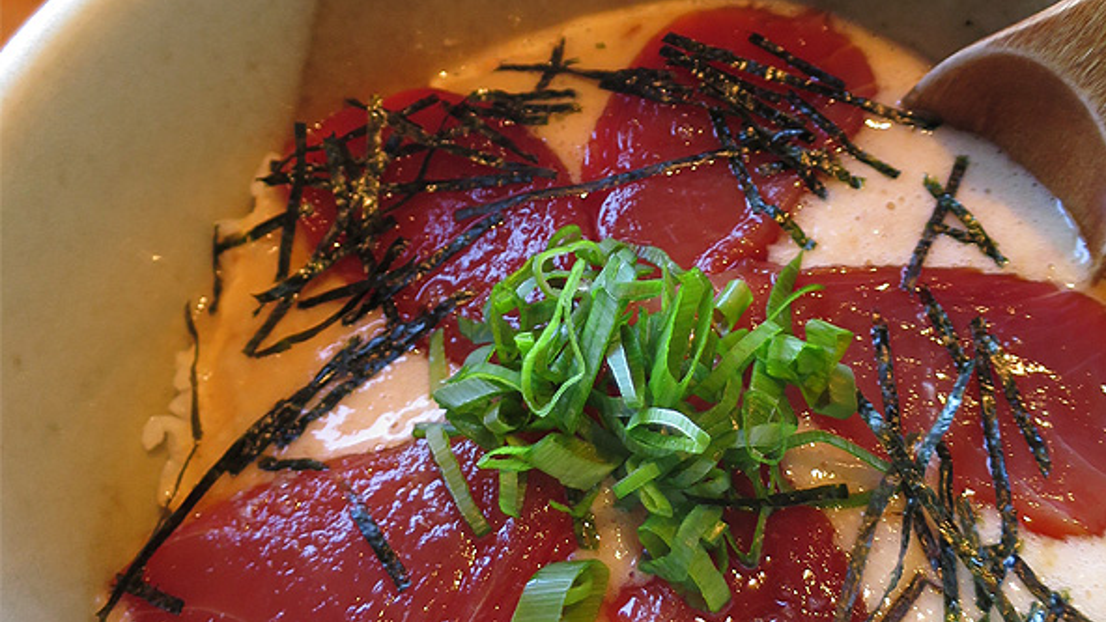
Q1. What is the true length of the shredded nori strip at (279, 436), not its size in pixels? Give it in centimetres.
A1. 6 cm.

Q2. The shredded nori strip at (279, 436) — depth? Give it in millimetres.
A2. It's roughly 176 mm from the lens.

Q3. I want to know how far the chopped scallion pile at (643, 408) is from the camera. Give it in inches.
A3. I'd estimate 6 in.

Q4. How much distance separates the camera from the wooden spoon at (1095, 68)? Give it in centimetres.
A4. The camera is 17 cm from the wooden spoon at (1095, 68).

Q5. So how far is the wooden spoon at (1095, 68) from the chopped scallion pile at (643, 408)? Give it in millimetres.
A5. About 72 mm apart.

